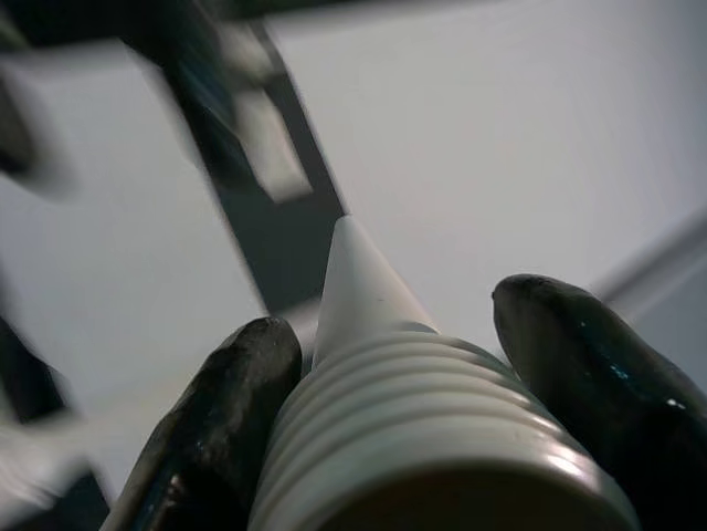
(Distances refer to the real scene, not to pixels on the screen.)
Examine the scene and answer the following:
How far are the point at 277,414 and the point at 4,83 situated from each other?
134 mm

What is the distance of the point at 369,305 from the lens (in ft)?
0.332

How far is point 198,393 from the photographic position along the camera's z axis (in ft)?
0.216

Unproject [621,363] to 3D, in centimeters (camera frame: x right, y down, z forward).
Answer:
(3.6, 1.4, 6.1)

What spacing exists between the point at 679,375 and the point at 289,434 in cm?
5.5

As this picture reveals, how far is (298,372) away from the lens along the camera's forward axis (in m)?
0.093

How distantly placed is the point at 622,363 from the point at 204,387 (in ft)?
0.194

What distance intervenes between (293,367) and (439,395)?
1.42 inches

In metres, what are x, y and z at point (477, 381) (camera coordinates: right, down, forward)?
(0.018, 0.018, 0.066)

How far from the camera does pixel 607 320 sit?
0.222ft

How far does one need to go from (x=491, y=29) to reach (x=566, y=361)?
906 millimetres

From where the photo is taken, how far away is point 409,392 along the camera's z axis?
0.063 meters

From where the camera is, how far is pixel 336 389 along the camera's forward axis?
66mm

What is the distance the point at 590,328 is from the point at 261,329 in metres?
0.057

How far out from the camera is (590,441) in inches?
2.52

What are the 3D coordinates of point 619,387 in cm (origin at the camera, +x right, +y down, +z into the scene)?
(3.5, 1.7, 6.0)

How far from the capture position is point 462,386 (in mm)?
64

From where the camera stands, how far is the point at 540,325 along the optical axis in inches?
3.05
